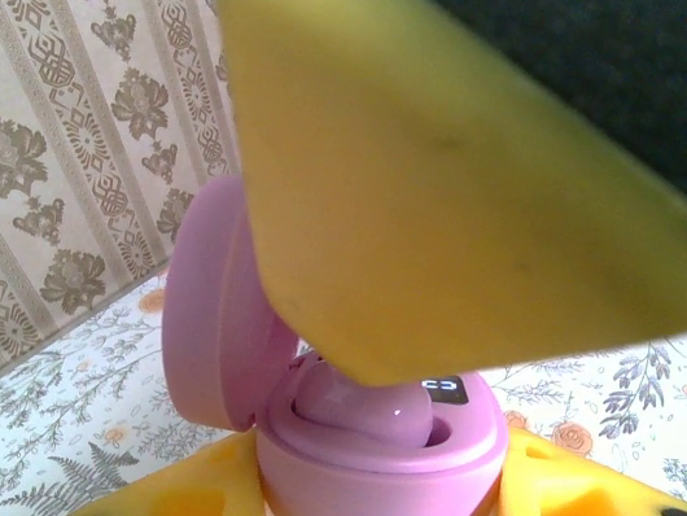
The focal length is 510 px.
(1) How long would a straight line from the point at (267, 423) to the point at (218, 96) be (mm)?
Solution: About 612 mm apart.
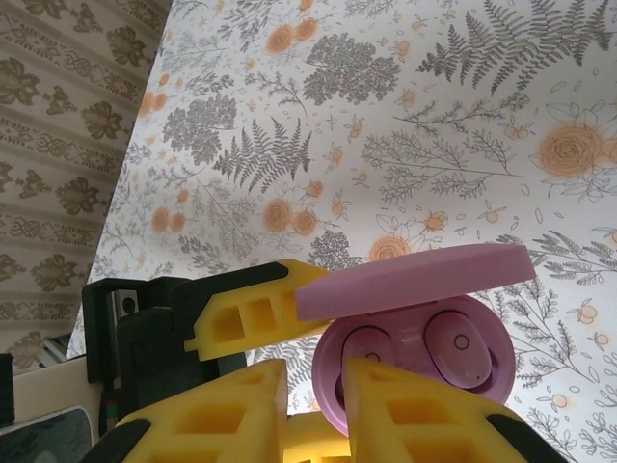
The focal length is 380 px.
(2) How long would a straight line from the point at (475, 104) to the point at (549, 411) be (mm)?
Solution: About 263 mm apart.
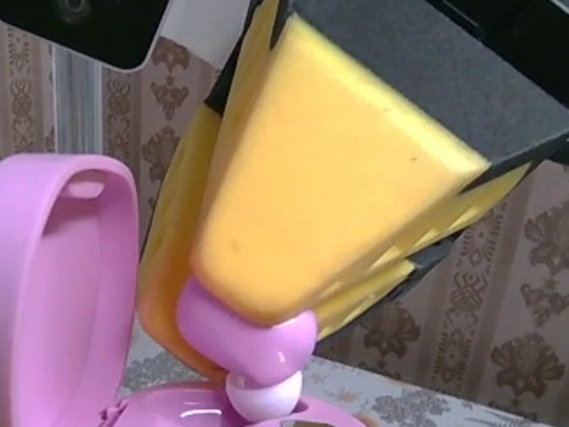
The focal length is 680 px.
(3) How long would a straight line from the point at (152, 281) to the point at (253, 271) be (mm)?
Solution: About 24 mm apart.
